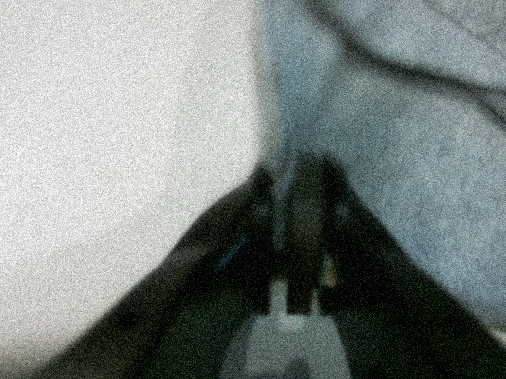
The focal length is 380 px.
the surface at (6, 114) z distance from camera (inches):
5.2
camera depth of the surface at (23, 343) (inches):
5.0
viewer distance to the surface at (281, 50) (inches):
5.2
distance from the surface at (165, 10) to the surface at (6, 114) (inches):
2.5
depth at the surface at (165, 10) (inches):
5.5
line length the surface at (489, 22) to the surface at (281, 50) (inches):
3.8
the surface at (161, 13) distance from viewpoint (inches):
5.5
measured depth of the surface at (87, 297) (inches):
5.2
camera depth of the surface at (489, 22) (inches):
5.9
